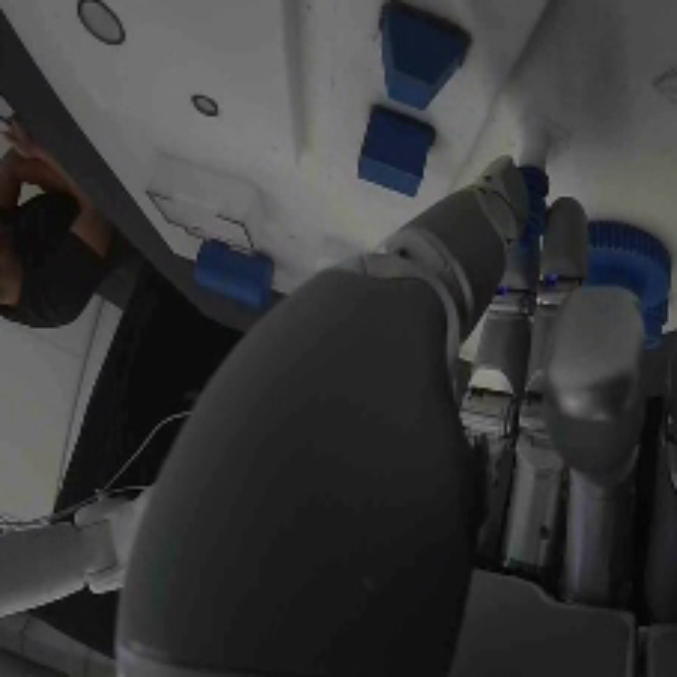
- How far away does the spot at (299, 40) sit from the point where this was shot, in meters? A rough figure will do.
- 0.11 m.
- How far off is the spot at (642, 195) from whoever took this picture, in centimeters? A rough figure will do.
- 11 cm.
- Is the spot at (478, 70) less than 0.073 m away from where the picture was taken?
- No.
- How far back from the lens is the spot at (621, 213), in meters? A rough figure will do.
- 0.12 m.
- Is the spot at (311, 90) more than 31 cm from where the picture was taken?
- No.
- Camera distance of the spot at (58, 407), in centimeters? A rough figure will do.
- 152 cm.
